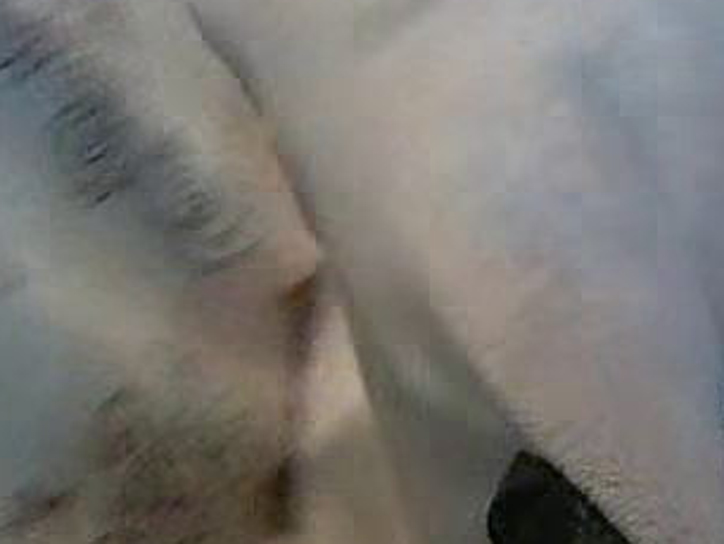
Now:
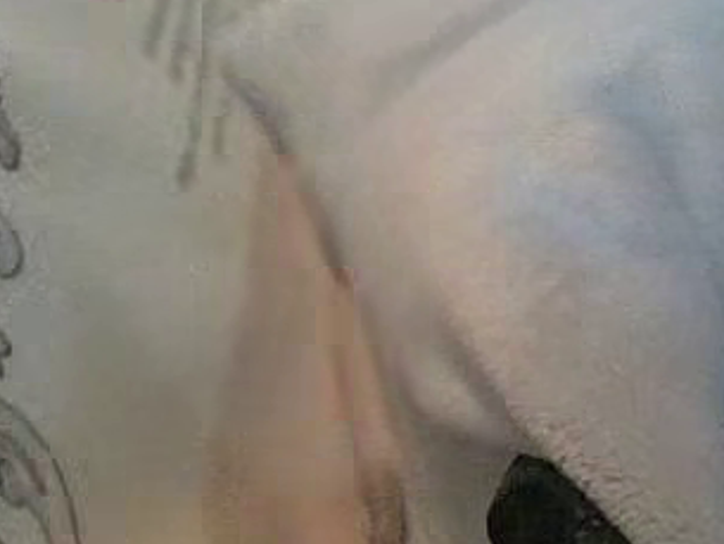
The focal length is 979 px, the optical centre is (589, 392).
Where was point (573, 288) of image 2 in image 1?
moved
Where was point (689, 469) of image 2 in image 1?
moved
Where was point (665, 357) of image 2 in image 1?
moved
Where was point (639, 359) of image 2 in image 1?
moved
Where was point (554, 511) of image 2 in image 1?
on the gripper
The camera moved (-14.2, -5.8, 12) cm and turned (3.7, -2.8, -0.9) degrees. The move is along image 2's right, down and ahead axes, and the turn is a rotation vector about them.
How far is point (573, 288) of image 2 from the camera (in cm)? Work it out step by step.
In image 1: it moved, so can't triangulate
Estimated depth ≈ 8.0 cm
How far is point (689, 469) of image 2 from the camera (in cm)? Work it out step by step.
In image 1: it moved, so can't triangulate
Estimated depth ≈ 7.3 cm
